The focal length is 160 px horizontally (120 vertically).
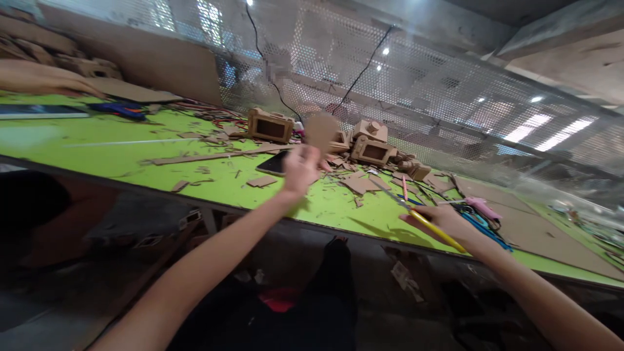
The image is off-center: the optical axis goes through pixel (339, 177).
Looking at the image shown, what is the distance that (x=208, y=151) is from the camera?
0.408 metres

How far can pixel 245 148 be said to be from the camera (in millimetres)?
475

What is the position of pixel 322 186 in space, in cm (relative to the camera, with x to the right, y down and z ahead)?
(-4.4, 3.0, 40.3)

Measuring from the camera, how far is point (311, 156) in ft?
0.845

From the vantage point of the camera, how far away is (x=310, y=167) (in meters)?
0.243

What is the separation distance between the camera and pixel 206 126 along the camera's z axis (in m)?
0.541

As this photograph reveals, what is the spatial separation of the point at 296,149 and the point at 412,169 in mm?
527

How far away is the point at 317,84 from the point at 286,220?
27.22 inches

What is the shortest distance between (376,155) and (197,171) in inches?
21.03

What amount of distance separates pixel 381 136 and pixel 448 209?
50.5 centimetres

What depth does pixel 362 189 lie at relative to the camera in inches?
16.61

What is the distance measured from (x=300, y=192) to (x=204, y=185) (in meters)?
0.211

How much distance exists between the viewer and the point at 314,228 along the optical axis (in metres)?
0.288

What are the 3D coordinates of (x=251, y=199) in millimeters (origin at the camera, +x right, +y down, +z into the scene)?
(-168, 56, 298)

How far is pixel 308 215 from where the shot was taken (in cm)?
29.6

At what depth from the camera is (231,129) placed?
564 mm

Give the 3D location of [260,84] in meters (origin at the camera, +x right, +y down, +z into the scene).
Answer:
(-0.568, -0.897, 1.130)

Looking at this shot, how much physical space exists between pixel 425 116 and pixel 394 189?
481 millimetres
